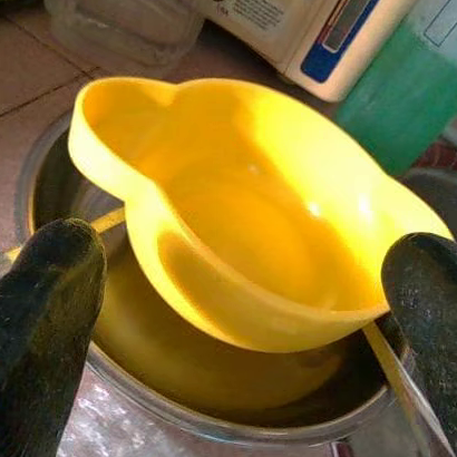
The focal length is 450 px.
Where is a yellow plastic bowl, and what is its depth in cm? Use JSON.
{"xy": [264, 222], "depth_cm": 20.4}
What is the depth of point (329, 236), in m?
0.202
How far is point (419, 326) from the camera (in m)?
0.088
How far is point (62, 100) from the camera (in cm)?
22.2
